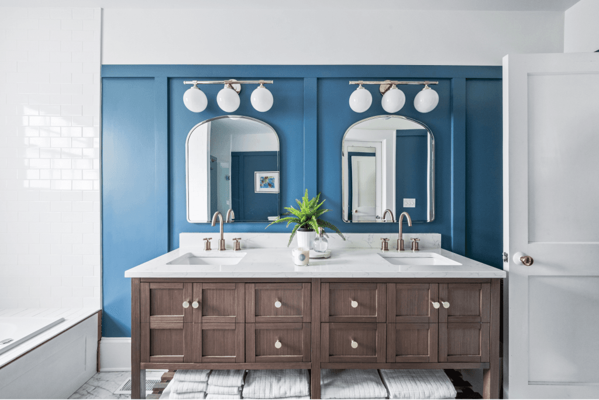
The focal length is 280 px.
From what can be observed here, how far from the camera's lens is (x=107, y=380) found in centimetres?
205

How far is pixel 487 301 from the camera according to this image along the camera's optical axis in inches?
61.8

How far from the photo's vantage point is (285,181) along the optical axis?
7.32 ft

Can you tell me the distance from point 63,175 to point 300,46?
2.08m

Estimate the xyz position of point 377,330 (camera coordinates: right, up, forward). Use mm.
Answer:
(431, -722, 1578)

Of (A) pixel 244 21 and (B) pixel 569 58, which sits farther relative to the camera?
(A) pixel 244 21

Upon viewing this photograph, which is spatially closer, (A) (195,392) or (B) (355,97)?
(A) (195,392)

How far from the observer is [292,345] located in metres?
1.58

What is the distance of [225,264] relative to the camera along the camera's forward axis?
2.06 m

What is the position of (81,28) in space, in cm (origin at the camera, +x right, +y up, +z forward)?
(-167, 131, 217)

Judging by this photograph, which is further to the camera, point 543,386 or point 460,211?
point 460,211

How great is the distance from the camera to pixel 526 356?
1668mm

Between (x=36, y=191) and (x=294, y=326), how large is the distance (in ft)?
7.28

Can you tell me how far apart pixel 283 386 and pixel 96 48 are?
8.91 ft

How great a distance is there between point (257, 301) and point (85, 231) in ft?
5.18

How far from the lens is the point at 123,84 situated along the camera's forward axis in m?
2.21

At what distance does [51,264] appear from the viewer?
7.16 feet

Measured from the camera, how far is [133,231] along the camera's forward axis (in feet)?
7.29

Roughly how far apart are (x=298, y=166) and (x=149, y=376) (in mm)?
1894

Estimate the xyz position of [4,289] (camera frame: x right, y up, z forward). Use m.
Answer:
(-2.26, -0.68, 2.17)

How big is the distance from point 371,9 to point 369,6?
3 cm
